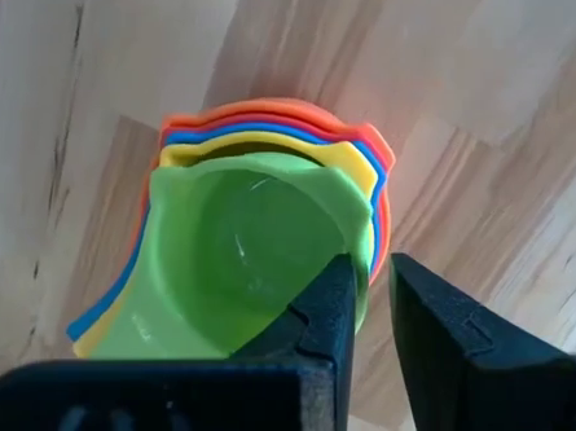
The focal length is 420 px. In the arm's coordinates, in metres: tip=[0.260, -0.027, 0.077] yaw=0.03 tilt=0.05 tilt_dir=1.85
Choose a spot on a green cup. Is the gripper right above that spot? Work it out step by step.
Green cup: at (259, 212)
Going straight down, the gripper lands at: (360, 181)
Offset right in the picture ~ -0.038 m
Offset up in the picture ~ 0.001 m
Picture right, in the arm's axes = (cos(yaw), sin(yaw)) = (cos(0.03), sin(0.03)) = (1.000, 0.030)
Picture up, in the arm's axes = (-sin(yaw), cos(yaw)) = (-0.030, 1.000)
Move = offset right * picture right + offset up * picture up = -0.038 * (1.000, 0.030) + 0.001 * (-0.030, 1.000) = (-0.038, 0.000) m
New position = tip + move = (0.260, -0.027) + (-0.038, 0.000) = (0.222, -0.027) m
Length of the move = sqrt((-0.038)**2 + 0.000**2) = 0.038 m
Lined up (within 0.02 m)? 0.038 >= 0.02, so no
